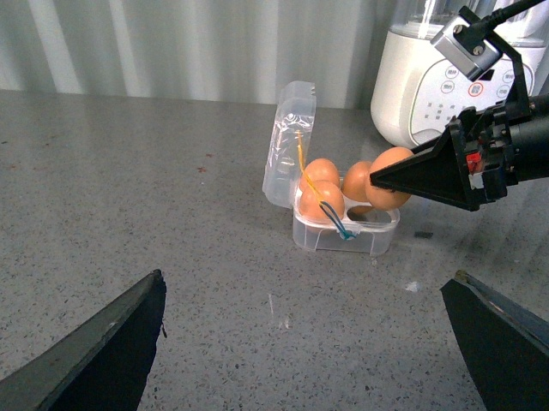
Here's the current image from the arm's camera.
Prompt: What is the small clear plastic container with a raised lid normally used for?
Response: Holding or storing food.

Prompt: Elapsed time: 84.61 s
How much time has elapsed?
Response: 84.61 s

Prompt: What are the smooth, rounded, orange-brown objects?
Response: They are eggs.

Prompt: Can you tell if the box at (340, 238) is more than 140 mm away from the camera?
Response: Yes.

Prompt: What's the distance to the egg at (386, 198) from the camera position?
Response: About 307 mm.

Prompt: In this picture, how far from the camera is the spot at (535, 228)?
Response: About 382 mm.

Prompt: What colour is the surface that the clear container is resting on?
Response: The surface is grey with small speckles.

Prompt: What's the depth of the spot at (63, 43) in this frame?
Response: About 696 mm.

